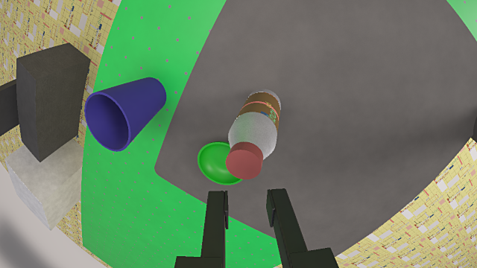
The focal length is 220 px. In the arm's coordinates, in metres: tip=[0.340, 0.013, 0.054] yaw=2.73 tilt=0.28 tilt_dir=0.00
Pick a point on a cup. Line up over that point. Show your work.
Cup: at (133, 106)
Where the gripper would land: (256, 166)
Gap right in the picture ≈ -0.152 m
Gap up in the picture ≈ 0.022 m
Picture right, in the arm's axes = (cos(yaw), sin(yaw)) = (cos(2.73), sin(2.73)) = (-0.916, 0.400)
Picture up, in the arm's axes = (-sin(yaw), cos(yaw)) = (-0.400, -0.916)
Move = gap right × picture right + gap up × picture up = -0.152 × (-0.916, 0.400) + 0.022 × (-0.400, -0.916) = (0.130, -0.081) m
Goal = tip + move = (0.340, 0.013) + (0.130, -0.081) = (0.470, -0.068) m
Length of the move = √(0.130² + (-0.081)²) = 0.153 m
Already lined up (within 0.02 m)? 0.153 ≥ 0.02, so no
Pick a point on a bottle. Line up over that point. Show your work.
Bottle: at (253, 134)
Where the gripper would land: (256, 166)
Gap right in the picture ≈ -0.006 m
Gap up in the picture ≈ 0.017 m
Picture right, in the arm's axes = (cos(yaw), sin(yaw)) = (cos(2.73), sin(2.73)) = (-0.916, 0.400)
Picture up, in the arm's axes = (-sin(yaw), cos(yaw)) = (-0.400, -0.916)
Move = gap right × picture right + gap up × picture up = -0.006 × (-0.916, 0.400) + 0.017 × (-0.400, -0.916) = (-0.001, -0.018) m
Goal = tip + move = (0.340, 0.013) + (-0.001, -0.018) = (0.339, -0.005) m
Length of the move = √((-0.001)² + (-0.018)²) = 0.018 m
Already lined up (within 0.02 m)? 0.018 < 0.02, so yes
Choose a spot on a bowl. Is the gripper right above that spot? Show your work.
Bowl: at (216, 163)
Where the gripper would land: (256, 166)
Gap right in the picture ≈ -0.082 m
Gap up in the picture ≈ -0.105 m
Picture right, in the arm's axes = (cos(yaw), sin(yaw)) = (cos(2.73), sin(2.73)) = (-0.916, 0.400)
Picture up, in the arm's axes = (-sin(yaw), cos(yaw)) = (-0.400, -0.916)
Move = gap right × picture right + gap up × picture up = -0.082 × (-0.916, 0.400) + (-0.105) × (-0.400, -0.916) = (0.117, 0.063) m
Goal = tip + move = (0.340, 0.013) + (0.117, 0.063) = (0.457, 0.076) m
Length of the move = √(0.117² + 0.063²) = 0.133 m
Lined up (within 0.02 m)? 0.133 ≥ 0.02, so no
